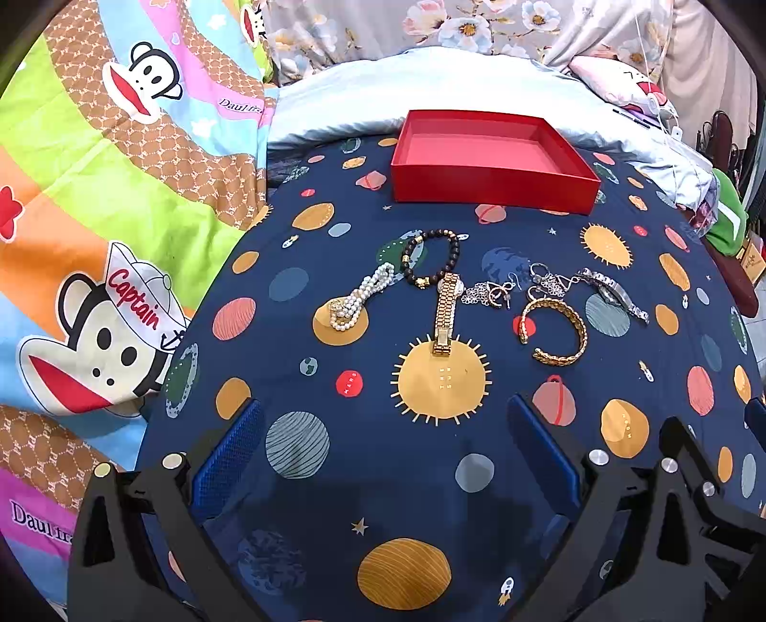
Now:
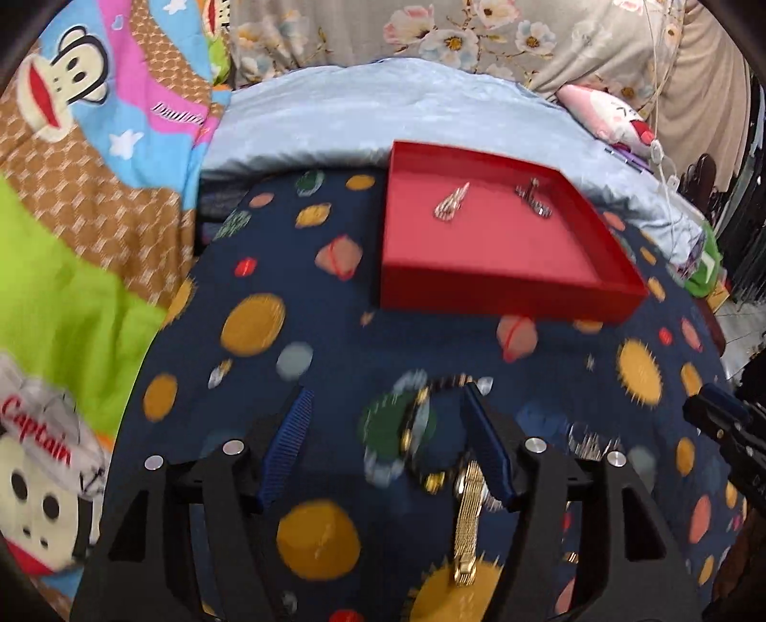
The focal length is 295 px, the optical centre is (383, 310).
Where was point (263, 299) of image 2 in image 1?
[320, 205]
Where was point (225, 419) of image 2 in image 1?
[291, 262]
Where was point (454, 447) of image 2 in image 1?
[438, 265]
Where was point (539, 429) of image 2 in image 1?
[503, 262]
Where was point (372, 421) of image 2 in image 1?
[385, 252]
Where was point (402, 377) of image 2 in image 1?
[407, 233]
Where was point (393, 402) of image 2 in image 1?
[400, 243]
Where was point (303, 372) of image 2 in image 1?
[344, 234]
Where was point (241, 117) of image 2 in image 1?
[291, 106]
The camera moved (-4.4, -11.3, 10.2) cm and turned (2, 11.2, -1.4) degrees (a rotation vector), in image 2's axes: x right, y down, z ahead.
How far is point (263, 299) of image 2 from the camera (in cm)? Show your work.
Same point in image 1: (320, 205)
Lens distortion: too large to triangulate
Estimated depth ≈ 22.4 cm
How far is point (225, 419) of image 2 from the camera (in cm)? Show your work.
Same point in image 1: (291, 262)
Lens distortion: too large to triangulate
Estimated depth ≈ 16.1 cm
